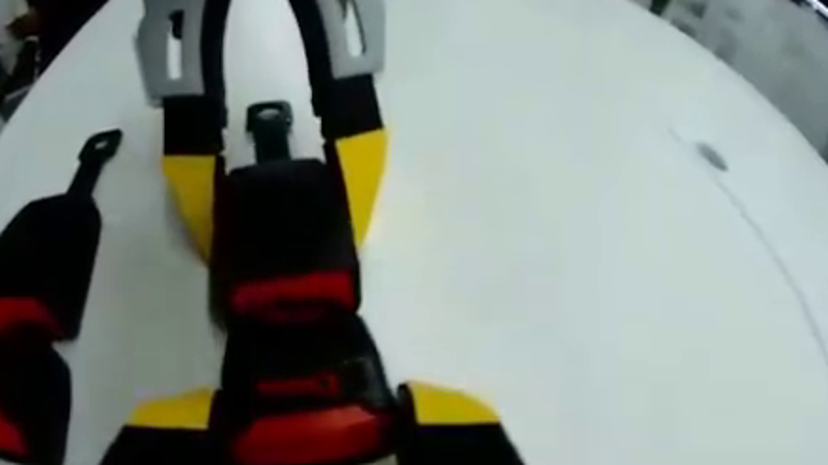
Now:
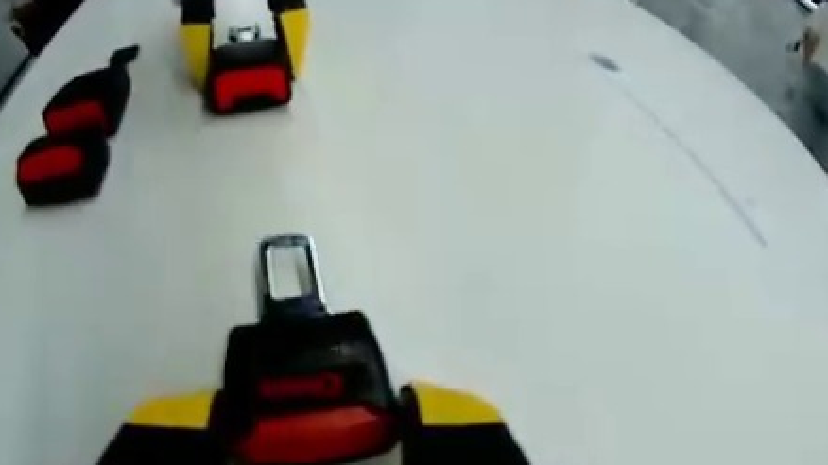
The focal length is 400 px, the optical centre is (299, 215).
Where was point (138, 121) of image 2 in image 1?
[113, 302]
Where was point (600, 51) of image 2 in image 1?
[695, 128]
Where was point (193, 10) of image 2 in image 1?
[186, 119]
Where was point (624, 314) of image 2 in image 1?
out of view
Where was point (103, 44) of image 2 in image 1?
[81, 113]
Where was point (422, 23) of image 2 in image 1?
[511, 98]
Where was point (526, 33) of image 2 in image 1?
[624, 107]
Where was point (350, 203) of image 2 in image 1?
out of view
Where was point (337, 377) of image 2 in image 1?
on the gripper
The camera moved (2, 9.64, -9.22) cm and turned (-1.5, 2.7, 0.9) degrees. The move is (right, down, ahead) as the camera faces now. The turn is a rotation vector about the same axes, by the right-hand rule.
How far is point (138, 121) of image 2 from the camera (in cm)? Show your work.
In image 1: (113, 302)
Lens distortion: too large to triangulate
Estimated depth ~ 24.4 cm
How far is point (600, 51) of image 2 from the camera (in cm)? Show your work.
In image 1: (695, 128)
Lens distortion: too large to triangulate
Estimated depth ~ 34.4 cm
